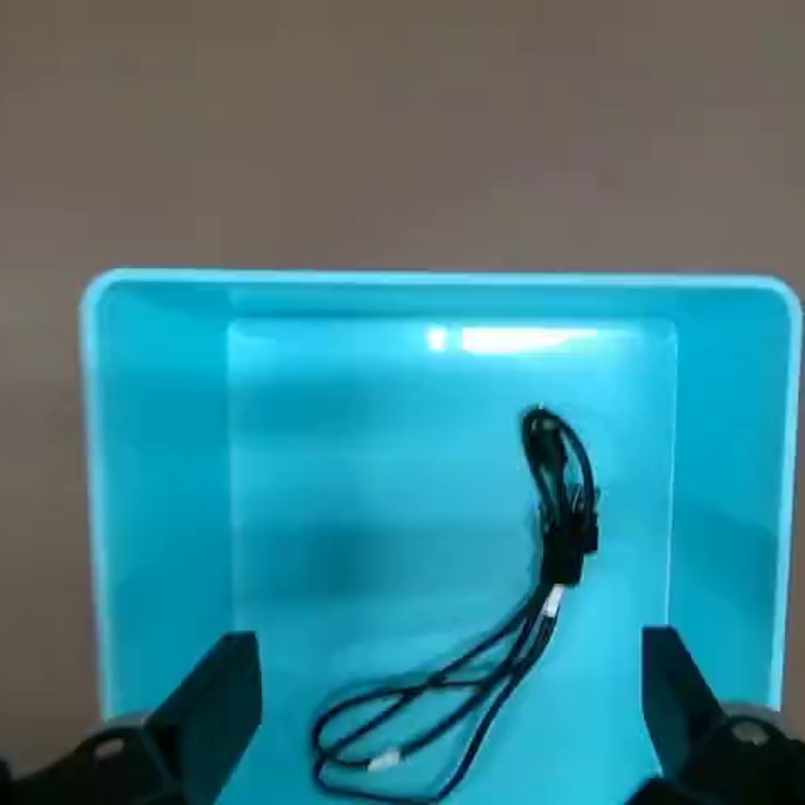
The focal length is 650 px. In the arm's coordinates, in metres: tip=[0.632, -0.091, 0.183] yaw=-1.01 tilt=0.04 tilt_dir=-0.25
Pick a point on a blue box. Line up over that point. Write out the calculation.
Blue box: pixel (312, 478)
Going straight down, the gripper lands at: (465, 486)
Error right in the picture ~ -0.075 m
Error up in the picture ~ 0.005 m
Picture right, in the arm's axes = (cos(yaw), sin(yaw)) = (cos(-1.01), sin(-1.01)) = (0.532, -0.847)
Picture up, in the arm's axes = (-sin(yaw), cos(yaw)) = (0.847, 0.532)
Move = error right * picture right + error up * picture up = -0.075 * (0.532, -0.847) + 0.005 * (0.847, 0.532) = (-0.036, 0.066) m
New position = tip + move = (0.632, -0.091) + (-0.036, 0.066) = (0.596, -0.025) m
Distance to move = sqrt((-0.036)**2 + 0.066**2) = 0.075 m
Lined up before the move (within 0.02 m)? 0.075 >= 0.02, so no
